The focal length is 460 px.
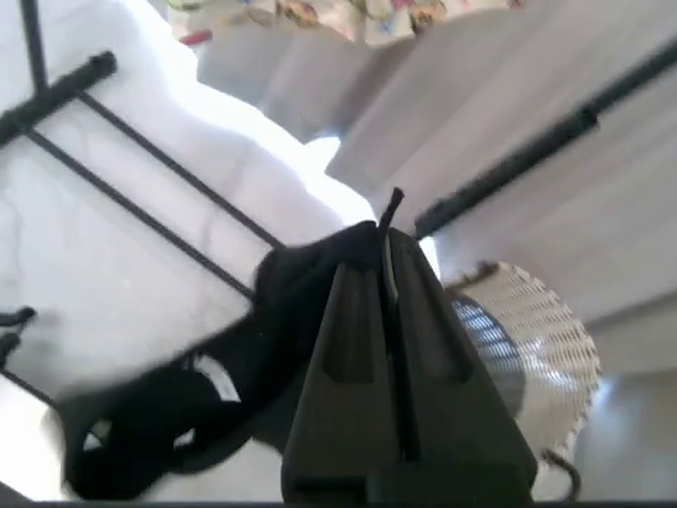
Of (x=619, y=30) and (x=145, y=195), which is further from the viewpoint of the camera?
(x=145, y=195)

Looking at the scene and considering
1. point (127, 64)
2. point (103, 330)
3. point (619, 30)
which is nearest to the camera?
point (619, 30)

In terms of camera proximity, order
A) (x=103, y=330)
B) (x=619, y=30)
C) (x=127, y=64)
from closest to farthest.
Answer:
(x=619, y=30)
(x=103, y=330)
(x=127, y=64)

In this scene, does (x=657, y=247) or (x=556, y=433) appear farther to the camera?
(x=657, y=247)

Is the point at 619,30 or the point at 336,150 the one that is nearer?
the point at 619,30

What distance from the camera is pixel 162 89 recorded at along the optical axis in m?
1.043

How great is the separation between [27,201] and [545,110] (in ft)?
3.131

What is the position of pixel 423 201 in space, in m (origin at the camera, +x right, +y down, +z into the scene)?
(0.197, -0.123, 1.055)

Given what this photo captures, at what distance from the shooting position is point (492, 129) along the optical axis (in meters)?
0.861

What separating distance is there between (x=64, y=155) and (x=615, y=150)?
103.2 centimetres

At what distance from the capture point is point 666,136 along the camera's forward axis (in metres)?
0.724

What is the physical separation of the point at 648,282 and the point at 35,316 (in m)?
1.166

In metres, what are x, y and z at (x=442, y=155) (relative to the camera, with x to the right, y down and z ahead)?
(0.217, -0.205, 0.953)

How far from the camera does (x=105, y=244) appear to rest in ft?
2.898

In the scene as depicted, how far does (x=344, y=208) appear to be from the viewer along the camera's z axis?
3.775 ft

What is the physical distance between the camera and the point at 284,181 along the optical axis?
3.607 ft

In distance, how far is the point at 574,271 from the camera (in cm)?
97.9

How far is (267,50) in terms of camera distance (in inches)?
37.86

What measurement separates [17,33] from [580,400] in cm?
128.0

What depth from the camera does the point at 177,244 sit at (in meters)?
0.947

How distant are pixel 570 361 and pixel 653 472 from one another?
546 mm

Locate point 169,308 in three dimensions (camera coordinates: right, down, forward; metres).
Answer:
(-0.332, 0.107, 0.900)

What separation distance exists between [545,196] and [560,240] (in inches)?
4.12
